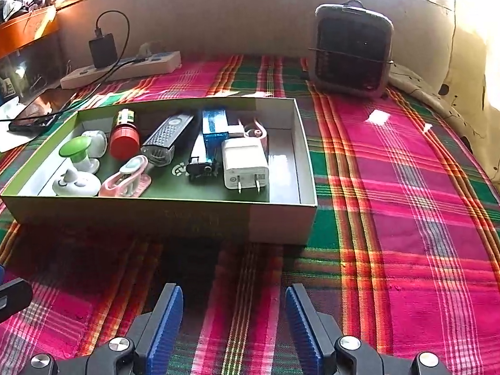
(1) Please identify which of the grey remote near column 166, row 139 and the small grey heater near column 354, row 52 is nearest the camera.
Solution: The grey remote
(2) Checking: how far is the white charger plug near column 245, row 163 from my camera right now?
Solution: 7.8 inches
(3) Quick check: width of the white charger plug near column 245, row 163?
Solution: 1.3 inches
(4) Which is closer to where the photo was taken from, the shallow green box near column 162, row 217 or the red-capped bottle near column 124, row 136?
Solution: The shallow green box
